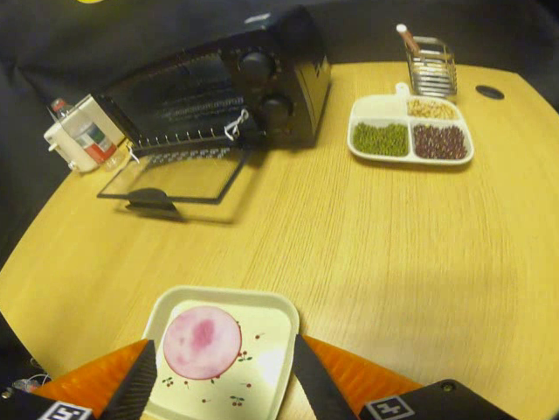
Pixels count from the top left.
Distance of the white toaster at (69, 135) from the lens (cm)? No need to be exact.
45
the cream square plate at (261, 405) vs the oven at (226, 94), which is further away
oven
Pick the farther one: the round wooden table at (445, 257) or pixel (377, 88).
pixel (377, 88)
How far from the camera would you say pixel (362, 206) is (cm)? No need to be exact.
27
